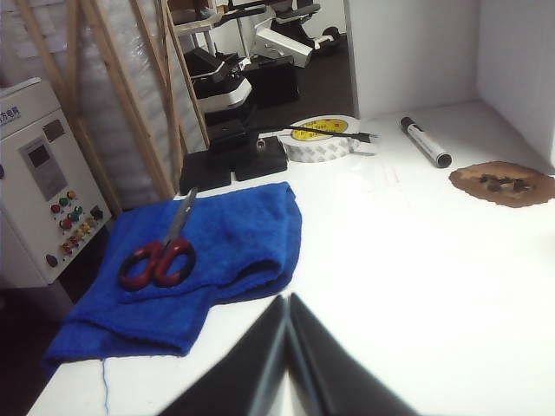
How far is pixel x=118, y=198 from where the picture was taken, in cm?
Close to 229.9 cm.

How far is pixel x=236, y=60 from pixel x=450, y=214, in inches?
~138.5 in

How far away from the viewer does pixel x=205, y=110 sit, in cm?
Looks like 304.5 cm.

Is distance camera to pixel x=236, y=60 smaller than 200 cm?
no

